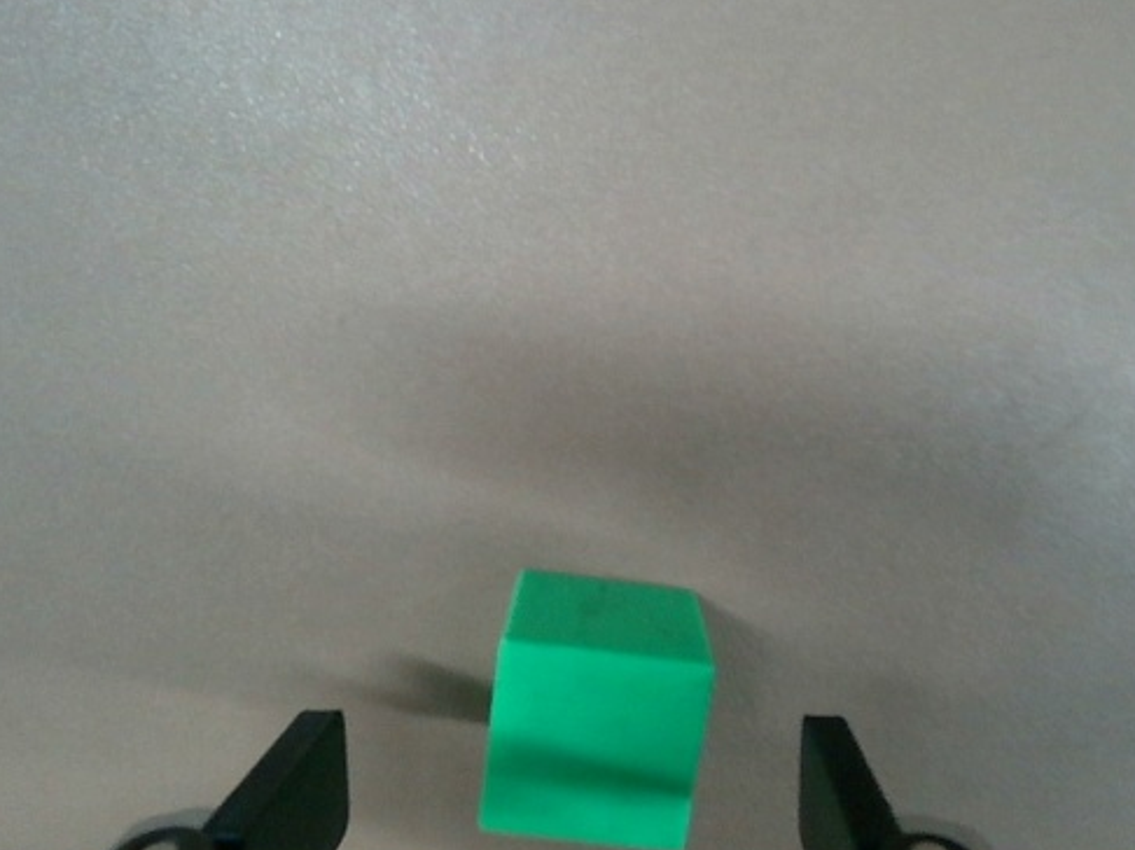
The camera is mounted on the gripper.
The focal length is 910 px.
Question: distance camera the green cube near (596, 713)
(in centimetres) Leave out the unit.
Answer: 13.6

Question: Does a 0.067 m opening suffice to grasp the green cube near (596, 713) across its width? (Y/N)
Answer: Y

